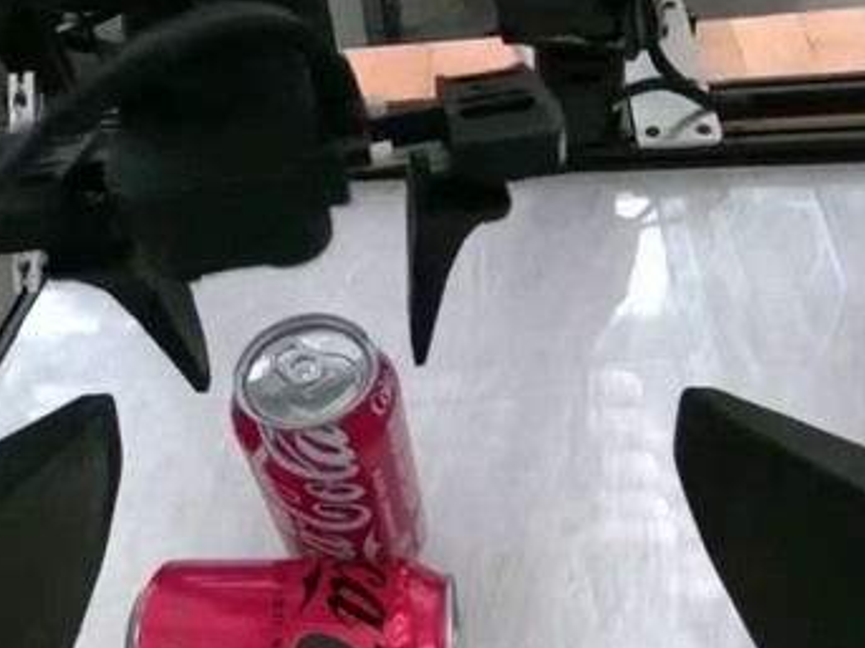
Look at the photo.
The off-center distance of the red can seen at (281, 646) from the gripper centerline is 24 millimetres left.
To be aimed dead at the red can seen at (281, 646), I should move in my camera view down.
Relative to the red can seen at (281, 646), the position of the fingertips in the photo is higher.
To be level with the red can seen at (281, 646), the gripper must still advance 137 millimetres.
